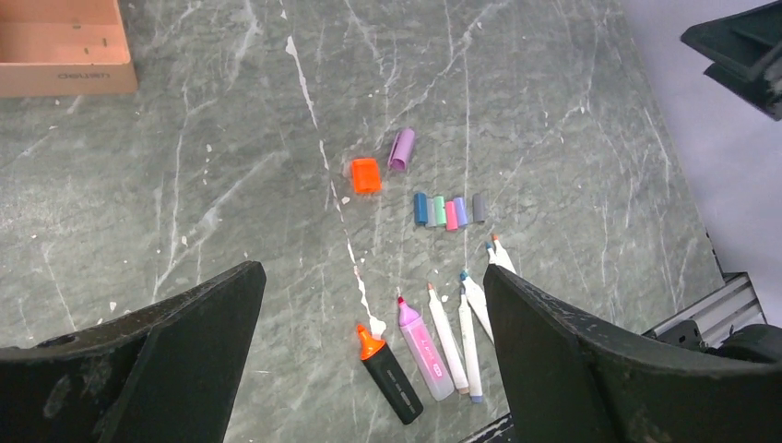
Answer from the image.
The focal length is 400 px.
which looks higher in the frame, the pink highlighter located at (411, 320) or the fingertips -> The fingertips are higher in the frame.
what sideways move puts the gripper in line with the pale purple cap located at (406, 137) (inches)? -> 0.8 inches right, approximately.
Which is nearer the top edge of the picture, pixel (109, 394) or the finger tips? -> The finger tips are closer to the top edge than pixel (109, 394).
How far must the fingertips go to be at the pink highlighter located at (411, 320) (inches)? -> Something like 9.4 inches.
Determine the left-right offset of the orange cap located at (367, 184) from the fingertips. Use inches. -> That's 0.7 inches left.
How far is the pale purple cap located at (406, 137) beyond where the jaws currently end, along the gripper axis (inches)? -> Something like 9.6 inches.
